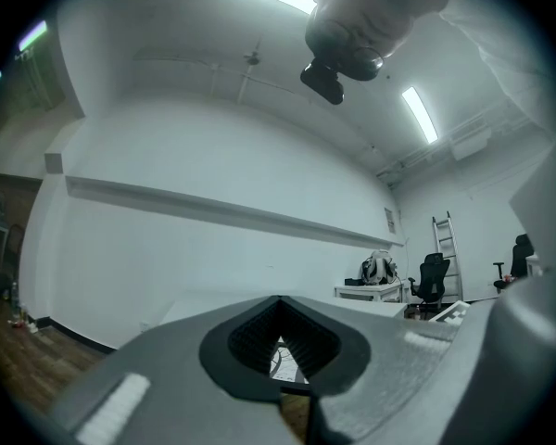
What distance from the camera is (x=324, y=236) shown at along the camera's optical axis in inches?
62.22

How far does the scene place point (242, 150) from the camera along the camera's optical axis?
1.264 meters

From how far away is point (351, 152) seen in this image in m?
2.318

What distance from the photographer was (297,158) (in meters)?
1.577

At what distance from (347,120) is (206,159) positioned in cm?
205.9

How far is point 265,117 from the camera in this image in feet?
5.044

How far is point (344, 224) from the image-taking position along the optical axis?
1.649 meters

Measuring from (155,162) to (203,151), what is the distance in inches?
16.71

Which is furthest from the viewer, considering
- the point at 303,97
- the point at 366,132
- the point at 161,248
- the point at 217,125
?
the point at 366,132

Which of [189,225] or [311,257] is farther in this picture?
[311,257]

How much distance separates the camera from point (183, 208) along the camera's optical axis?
1.012m

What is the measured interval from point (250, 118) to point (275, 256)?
1590 millimetres

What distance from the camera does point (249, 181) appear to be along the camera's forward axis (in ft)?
3.996

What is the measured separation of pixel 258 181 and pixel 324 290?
134.3 cm

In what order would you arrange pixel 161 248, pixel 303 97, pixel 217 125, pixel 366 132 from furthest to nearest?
1. pixel 366 132
2. pixel 303 97
3. pixel 217 125
4. pixel 161 248

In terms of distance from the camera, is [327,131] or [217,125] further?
[327,131]

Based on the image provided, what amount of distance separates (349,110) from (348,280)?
2331mm

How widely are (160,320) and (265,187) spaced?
55.33 inches

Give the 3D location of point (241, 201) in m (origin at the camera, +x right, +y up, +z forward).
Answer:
(-0.305, 0.175, 1.137)

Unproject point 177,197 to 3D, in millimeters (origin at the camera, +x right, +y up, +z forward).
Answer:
(-805, 208, 971)

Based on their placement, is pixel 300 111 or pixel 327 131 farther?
pixel 327 131

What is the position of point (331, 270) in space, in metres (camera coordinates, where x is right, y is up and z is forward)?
(0.617, -0.552, 1.511)

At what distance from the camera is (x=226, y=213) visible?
1159mm
